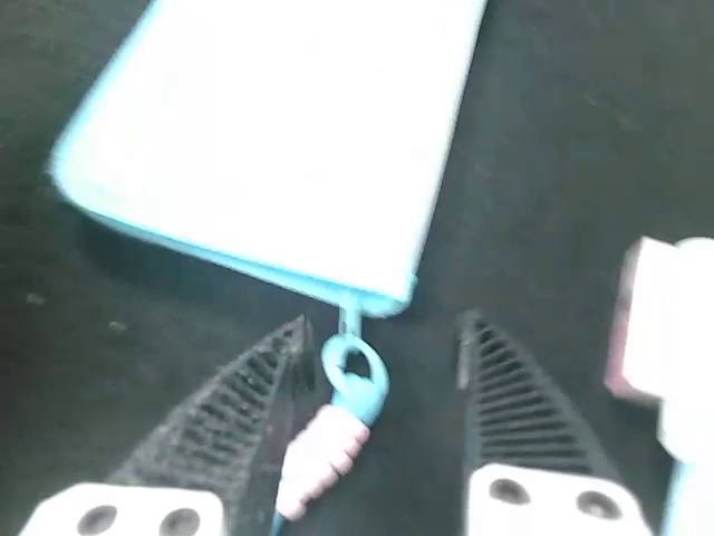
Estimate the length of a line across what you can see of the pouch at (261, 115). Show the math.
Actual size ≈ 13.9 cm
Opposite edges: (101, 75), (444, 162)
Size in pixels = sqrt((444 - 101)^2 + (162 - 75)^2) = 354 px
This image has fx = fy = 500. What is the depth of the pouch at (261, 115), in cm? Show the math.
Distance = focal length * actual size / size in pixels = 500 * 13.9 / 354 = 19.6 cm
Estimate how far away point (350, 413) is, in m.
0.163
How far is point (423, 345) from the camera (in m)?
0.176
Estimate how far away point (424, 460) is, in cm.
16.3
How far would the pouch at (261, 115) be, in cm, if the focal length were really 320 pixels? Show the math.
Distance = focal length * actual size / size in pixels = 320 * 13.9 / 354 = 12.6 cm
